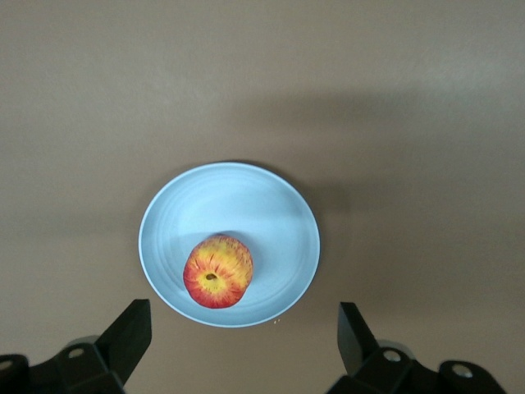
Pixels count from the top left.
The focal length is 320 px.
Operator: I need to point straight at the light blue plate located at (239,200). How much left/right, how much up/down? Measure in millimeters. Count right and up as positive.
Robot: [-18, 45]
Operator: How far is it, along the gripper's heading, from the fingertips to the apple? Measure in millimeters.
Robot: 150
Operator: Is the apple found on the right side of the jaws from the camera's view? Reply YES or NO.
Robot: NO.
